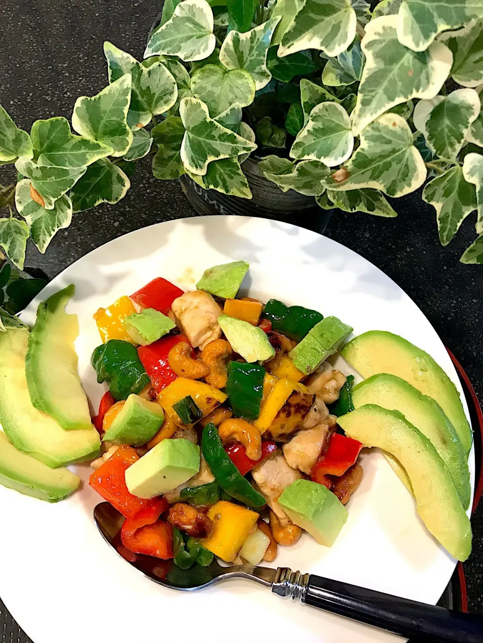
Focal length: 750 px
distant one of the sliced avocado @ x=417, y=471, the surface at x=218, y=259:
surface at x=218, y=259
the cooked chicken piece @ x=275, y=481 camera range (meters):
0.351
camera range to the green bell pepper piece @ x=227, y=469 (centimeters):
33.6
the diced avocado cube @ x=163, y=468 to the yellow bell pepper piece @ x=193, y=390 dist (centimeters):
4.6
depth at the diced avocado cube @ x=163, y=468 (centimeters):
31.5
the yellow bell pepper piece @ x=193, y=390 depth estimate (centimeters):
34.8
